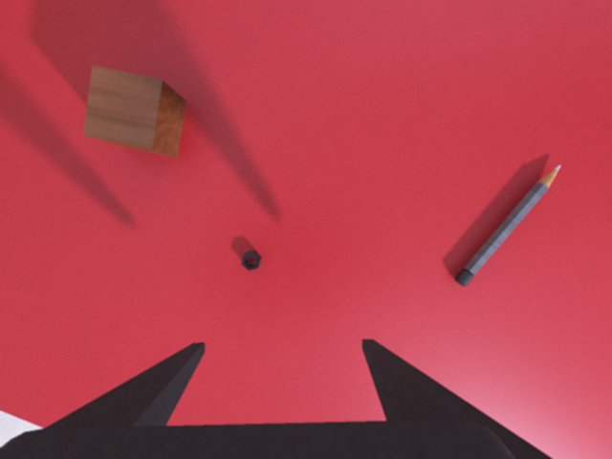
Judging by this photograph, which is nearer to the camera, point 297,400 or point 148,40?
point 148,40

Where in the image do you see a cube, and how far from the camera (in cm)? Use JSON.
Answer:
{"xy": [134, 112], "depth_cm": 14.3}

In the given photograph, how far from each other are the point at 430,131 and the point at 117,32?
17.6 centimetres

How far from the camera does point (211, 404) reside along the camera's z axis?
18.9 cm

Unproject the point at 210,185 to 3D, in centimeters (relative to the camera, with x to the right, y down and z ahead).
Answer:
(-5.3, -2.5, 17.7)

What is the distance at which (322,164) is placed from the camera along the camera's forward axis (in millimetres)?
177

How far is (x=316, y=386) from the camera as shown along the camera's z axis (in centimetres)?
18.9

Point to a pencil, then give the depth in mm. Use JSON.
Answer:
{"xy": [505, 229], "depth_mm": 177}

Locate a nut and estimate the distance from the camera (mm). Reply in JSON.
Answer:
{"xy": [247, 264], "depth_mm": 178}

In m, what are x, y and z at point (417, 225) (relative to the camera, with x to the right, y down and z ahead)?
(0.064, -0.002, 0.182)

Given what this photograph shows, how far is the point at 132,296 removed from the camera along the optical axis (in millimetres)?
181

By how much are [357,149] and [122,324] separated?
16.6 centimetres

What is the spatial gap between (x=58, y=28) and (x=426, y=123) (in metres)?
0.203

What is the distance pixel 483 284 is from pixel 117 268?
0.211 metres

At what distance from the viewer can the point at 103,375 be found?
0.608 ft

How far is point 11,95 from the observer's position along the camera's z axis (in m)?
0.170

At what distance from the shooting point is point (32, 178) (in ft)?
0.570

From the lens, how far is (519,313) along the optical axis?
18.9 centimetres
